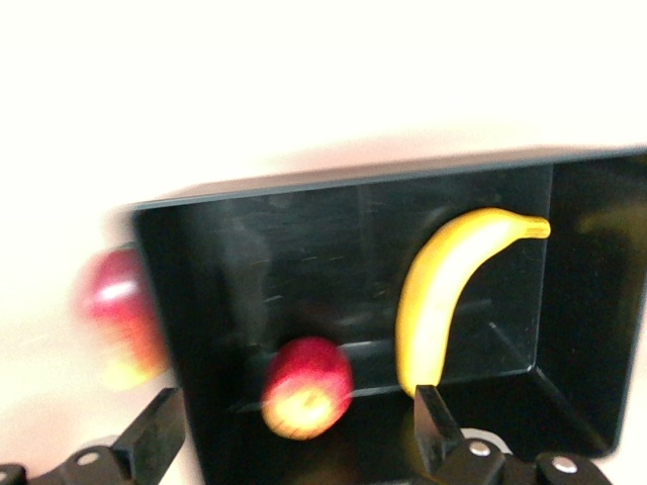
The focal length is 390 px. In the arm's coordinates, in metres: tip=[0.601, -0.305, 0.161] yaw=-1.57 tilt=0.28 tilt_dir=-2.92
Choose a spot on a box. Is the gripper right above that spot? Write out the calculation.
Box: pixel (259, 263)
Spot straight below the gripper: (300, 248)
Offset right in the image: about -0.035 m
Offset up in the image: about -0.012 m
Image right, in the arm's axes = (cos(yaw), sin(yaw)) = (cos(-1.57), sin(-1.57)) = (0.001, -1.000)
Image up, in the arm's axes = (-sin(yaw), cos(yaw)) = (1.000, 0.001)
Move = offset right * image right + offset up * image up = -0.035 * (0.001, -1.000) + (-0.012) * (1.000, 0.001) = (-0.012, 0.035) m
New position = tip + move = (0.601, -0.305) + (-0.012, 0.035) = (0.589, -0.270) m
Distance to move = sqrt((-0.012)^2 + 0.035^2) = 0.037 m
Lined up (within 0.02 m)? 0.037 >= 0.02, so no
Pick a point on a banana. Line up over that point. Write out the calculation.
Banana: pixel (446, 263)
Spot straight below the gripper: (300, 248)
Offset right in the image: about 0.113 m
Offset up in the image: about -0.006 m
Image right, in the arm's axes = (cos(yaw), sin(yaw)) = (cos(-1.57), sin(-1.57)) = (0.001, -1.000)
Image up, in the arm's axes = (-sin(yaw), cos(yaw)) = (1.000, 0.001)
Move = offset right * image right + offset up * image up = 0.113 * (0.001, -1.000) + (-0.006) * (1.000, 0.001) = (-0.006, -0.113) m
New position = tip + move = (0.601, -0.305) + (-0.006, -0.113) = (0.595, -0.418) m
Distance to move = sqrt((-0.006)^2 + (-0.113)^2) = 0.113 m
Lined up before the move (within 0.02 m)? 0.113 >= 0.02, so no
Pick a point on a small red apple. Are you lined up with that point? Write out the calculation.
Small red apple: pixel (306, 396)
Spot straight below the gripper: (300, 248)
Offset right in the image: about 0.001 m
Offset up in the image: about -0.104 m
Image right, in the arm's axes = (cos(yaw), sin(yaw)) = (cos(-1.57), sin(-1.57)) = (0.001, -1.000)
Image up, in the arm's axes = (-sin(yaw), cos(yaw)) = (1.000, 0.001)
Move = offset right * image right + offset up * image up = 0.001 * (0.001, -1.000) + (-0.104) * (1.000, 0.001) = (-0.104, -0.001) m
New position = tip + move = (0.601, -0.305) + (-0.104, -0.001) = (0.497, -0.306) m
Distance to move = sqrt((-0.104)^2 + (-0.001)^2) = 0.104 m
Lined up (within 0.02 m)? 0.104 >= 0.02, so no
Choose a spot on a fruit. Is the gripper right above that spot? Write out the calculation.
Fruit: pixel (115, 298)
Spot straight below the gripper: (300, 248)
Offset right in the image: about -0.133 m
Offset up in the image: about -0.014 m
Image right, in the arm's axes = (cos(yaw), sin(yaw)) = (cos(-1.57), sin(-1.57)) = (0.001, -1.000)
Image up, in the arm's axes = (-sin(yaw), cos(yaw)) = (1.000, 0.001)
Move = offset right * image right + offset up * image up = -0.133 * (0.001, -1.000) + (-0.014) * (1.000, 0.001) = (-0.014, 0.133) m
New position = tip + move = (0.601, -0.305) + (-0.014, 0.133) = (0.587, -0.172) m
Distance to move = sqrt((-0.014)^2 + 0.133^2) = 0.134 m
Lined up (within 0.02 m)? 0.134 >= 0.02, so no
